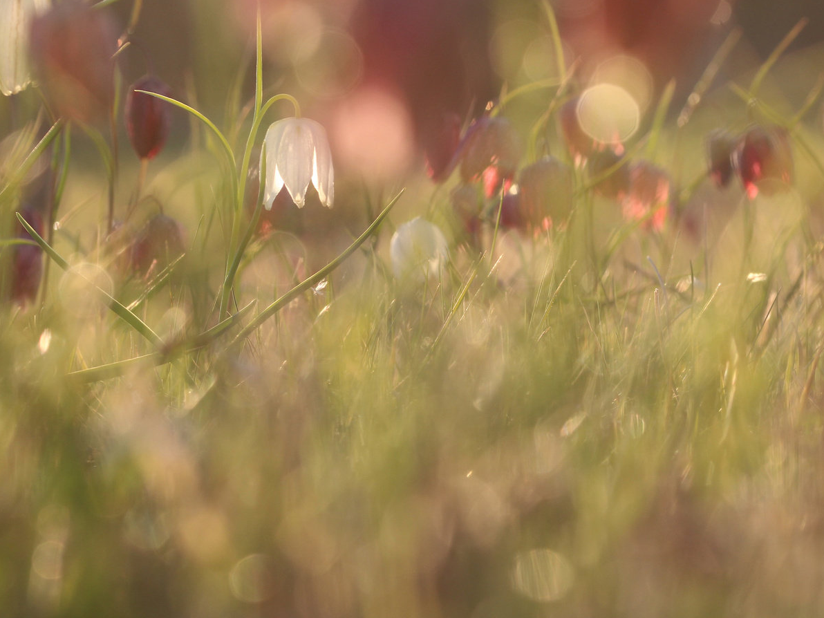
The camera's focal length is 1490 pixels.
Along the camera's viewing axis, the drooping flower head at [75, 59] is 18 inches out.
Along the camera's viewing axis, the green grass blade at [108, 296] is 17 inches out.
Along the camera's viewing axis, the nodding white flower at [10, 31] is 19 inches out.
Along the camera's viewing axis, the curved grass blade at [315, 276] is 18 inches out.
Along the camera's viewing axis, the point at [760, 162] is 23 inches out.
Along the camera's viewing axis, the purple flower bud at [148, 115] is 21 inches out.
